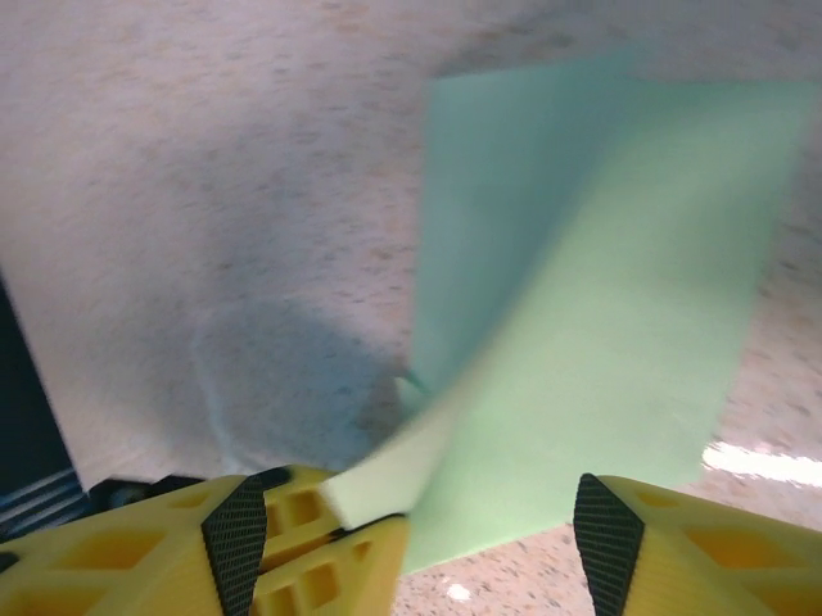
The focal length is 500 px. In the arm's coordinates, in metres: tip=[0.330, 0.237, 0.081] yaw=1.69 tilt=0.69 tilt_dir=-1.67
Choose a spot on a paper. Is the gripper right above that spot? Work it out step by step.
Paper: pixel (604, 375)
Spot straight below the gripper: (573, 370)
Offset right in the image ≈ 0.009 m
Offset up in the image ≈ 0.001 m
Image right, in the arm's axes = (cos(yaw), sin(yaw)) = (cos(1.69), sin(1.69)) = (-0.119, 0.993)
Image up, in the arm's axes = (-sin(yaw), cos(yaw)) = (-0.993, -0.119)
Move = offset right × image right + offset up × image up = 0.009 × (-0.119, 0.993) + 0.001 × (-0.993, -0.119) = (-0.002, 0.009) m
Goal = tip + move = (0.330, 0.237) + (-0.002, 0.009) = (0.328, 0.246) m
Distance to move = √((-0.002)² + 0.009²) = 0.009 m
Lined up (within 0.02 m)? 0.009 < 0.02, so yes
